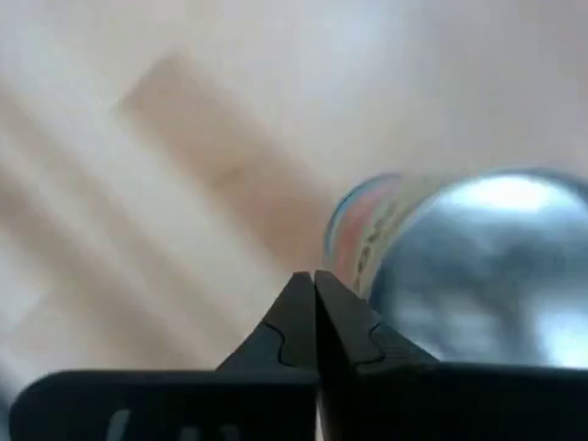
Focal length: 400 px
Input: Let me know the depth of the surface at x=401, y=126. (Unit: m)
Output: I'd say 0.188 meters.
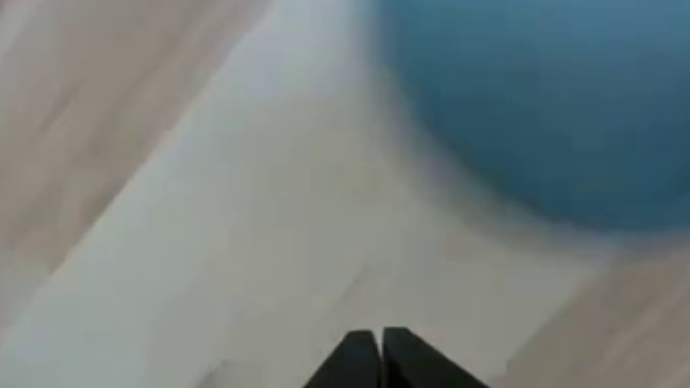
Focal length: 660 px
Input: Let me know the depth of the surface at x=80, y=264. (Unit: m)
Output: I'd say 0.157 meters.
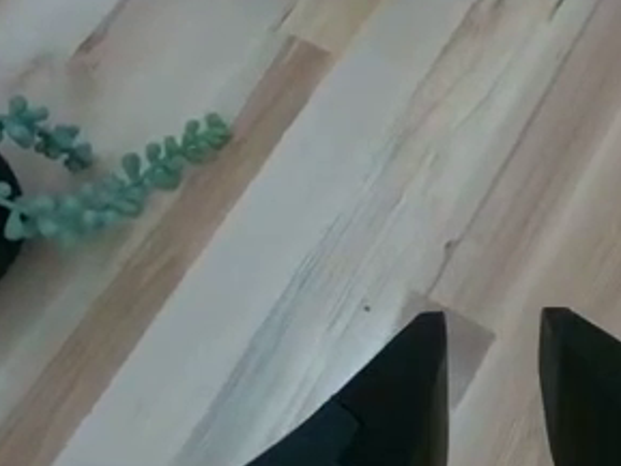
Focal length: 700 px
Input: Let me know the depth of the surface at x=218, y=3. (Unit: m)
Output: I'd say 0.375 meters.
